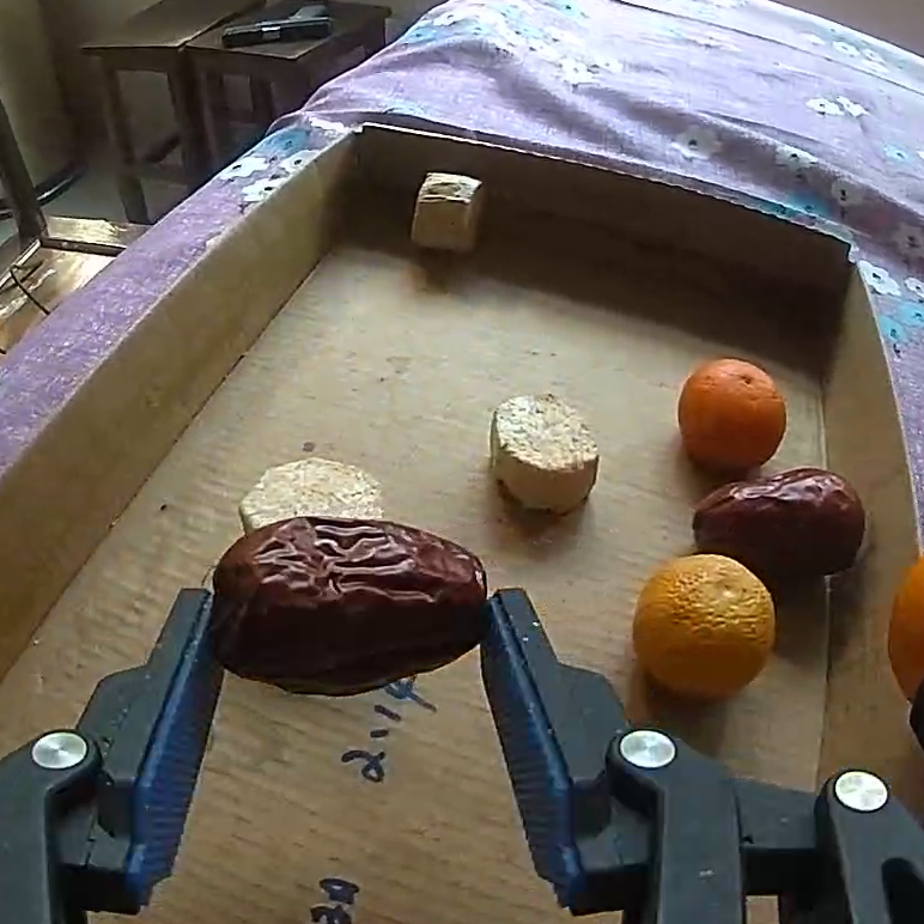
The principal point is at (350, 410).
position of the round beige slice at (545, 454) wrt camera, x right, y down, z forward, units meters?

0.049, 0.010, 0.183

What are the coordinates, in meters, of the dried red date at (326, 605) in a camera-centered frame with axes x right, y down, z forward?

-0.004, 0.027, 0.103

